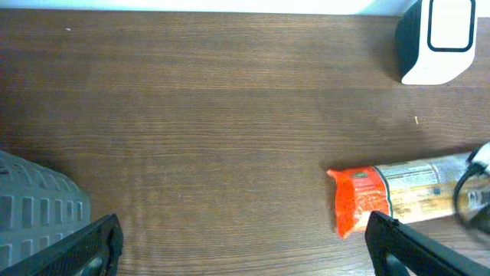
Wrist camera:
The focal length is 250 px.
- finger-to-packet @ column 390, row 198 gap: 314 mm
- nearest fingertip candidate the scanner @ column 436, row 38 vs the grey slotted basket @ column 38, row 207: the grey slotted basket
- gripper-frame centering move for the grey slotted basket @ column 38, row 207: left 186 mm and down 81 mm
